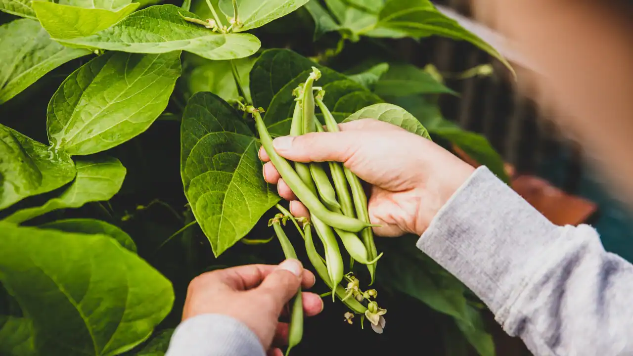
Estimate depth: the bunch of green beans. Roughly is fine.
45 cm.
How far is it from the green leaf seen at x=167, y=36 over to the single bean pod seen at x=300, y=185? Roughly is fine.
13 cm.
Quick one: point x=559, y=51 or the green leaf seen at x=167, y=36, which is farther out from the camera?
The green leaf seen at x=167, y=36.
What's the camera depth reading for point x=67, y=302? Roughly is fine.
37 cm.
